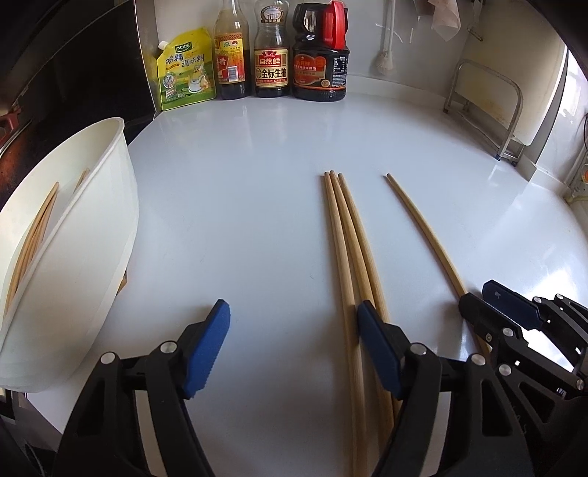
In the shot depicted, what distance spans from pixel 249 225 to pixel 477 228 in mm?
211

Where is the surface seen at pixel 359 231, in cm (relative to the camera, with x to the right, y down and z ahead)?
(4.6, -1.0, 15.3)

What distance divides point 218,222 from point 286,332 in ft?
0.317

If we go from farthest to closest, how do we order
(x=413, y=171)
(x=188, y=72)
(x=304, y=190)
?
(x=188, y=72), (x=413, y=171), (x=304, y=190)

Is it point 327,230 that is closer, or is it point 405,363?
point 405,363

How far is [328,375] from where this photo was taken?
0.337ft

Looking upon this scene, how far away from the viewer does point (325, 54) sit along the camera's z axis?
260 millimetres

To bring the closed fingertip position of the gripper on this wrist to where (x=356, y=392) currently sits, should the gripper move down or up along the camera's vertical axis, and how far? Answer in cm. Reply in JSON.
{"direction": "down", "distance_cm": 4.0}

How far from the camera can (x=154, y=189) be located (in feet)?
0.630

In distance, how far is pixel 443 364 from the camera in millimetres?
66

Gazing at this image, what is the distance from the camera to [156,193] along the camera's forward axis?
0.615ft

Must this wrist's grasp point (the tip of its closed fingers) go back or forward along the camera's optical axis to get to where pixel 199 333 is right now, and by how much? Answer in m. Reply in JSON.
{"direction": "back", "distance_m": 0.047}

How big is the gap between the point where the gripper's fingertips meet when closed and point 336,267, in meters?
0.037

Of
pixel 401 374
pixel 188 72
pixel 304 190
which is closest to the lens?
pixel 401 374

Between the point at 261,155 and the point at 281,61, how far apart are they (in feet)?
0.767

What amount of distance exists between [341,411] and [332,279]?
0.259 feet

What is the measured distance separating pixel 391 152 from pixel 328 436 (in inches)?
10.68

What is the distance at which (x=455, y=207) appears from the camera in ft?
0.587

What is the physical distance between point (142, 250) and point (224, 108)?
0.970ft

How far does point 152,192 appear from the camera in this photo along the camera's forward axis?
0.190 m

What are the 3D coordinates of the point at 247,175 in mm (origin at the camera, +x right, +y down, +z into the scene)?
(-42, -65, 198)

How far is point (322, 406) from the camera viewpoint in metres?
0.093

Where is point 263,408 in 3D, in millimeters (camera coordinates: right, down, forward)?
(-15, 83, 92)

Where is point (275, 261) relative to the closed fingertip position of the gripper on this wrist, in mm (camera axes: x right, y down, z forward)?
(-11, -25, 13)

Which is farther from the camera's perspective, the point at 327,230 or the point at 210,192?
the point at 210,192

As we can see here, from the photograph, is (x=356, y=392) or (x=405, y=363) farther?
(x=356, y=392)

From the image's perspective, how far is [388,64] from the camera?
0.322m
